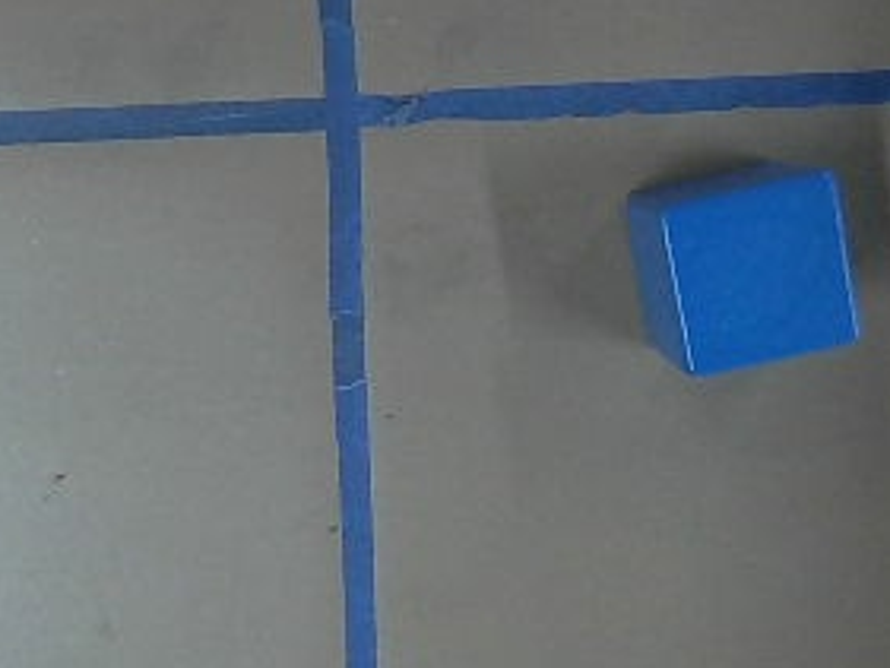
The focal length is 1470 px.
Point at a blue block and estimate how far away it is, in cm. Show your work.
Pixel: (745, 277)
Opposite edges: (639, 289), (848, 247)
Apparent span = sqrt((848 - 639)^2 + (289 - 247)^2) = 213 px
True span: about 6.0 cm
Distance from the camera = focal length * true span / apparent span = 1470 * 6.0 / 213 = 41.4 cm
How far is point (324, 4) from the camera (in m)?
0.44
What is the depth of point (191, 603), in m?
0.48
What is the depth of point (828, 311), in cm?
40.8
